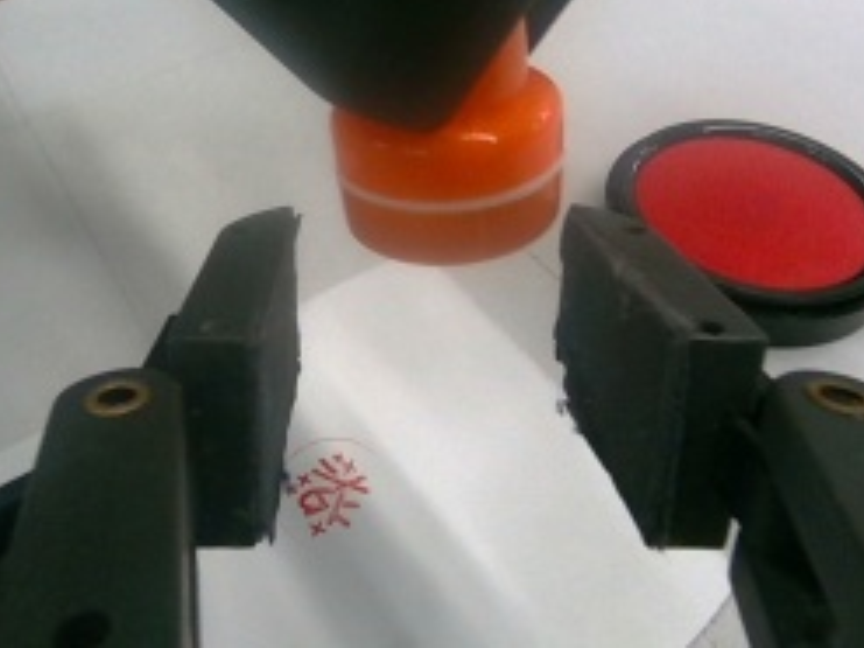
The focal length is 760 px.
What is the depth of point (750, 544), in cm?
7.0
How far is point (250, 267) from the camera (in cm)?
8.7
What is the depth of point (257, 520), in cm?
7.7
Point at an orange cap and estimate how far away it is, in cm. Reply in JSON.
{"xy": [449, 187], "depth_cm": 7.9}
